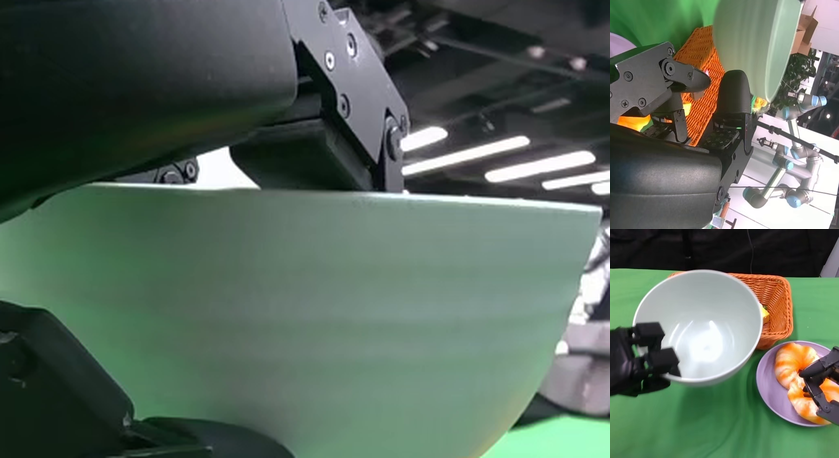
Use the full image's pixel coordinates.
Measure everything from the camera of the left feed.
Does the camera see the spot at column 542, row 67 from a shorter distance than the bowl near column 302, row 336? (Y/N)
N.
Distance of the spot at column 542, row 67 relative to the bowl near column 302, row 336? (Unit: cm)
540.0 centimetres.
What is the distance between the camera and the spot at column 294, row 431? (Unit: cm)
10.9 centimetres.
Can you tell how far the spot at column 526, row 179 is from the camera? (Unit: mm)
5836 millimetres.
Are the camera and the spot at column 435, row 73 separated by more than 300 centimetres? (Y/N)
Y.
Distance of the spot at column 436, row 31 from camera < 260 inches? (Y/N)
Y.
